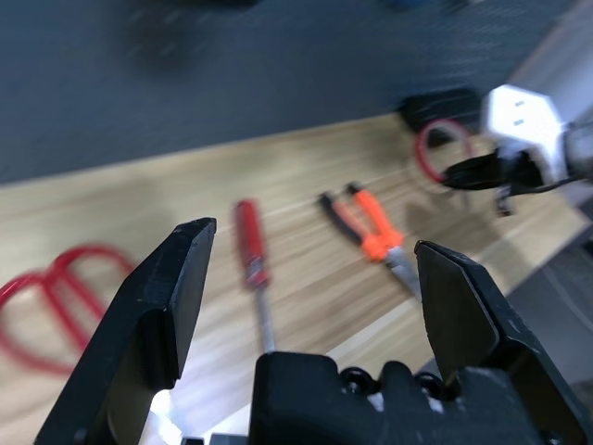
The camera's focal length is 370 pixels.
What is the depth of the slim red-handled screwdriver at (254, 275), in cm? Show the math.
Actual size ≈ 1.9 cm
Endpoints: (244, 277), (267, 274)
Size in the image = √((267 - 244)² + (277 - 274)²) = 23 px
Distance = focal length · actual size / size in the image = 370 · 1.9 / 23 = 30.6 cm
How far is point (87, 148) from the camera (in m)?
0.29
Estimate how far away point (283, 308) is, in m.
0.30
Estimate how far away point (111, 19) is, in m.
0.23
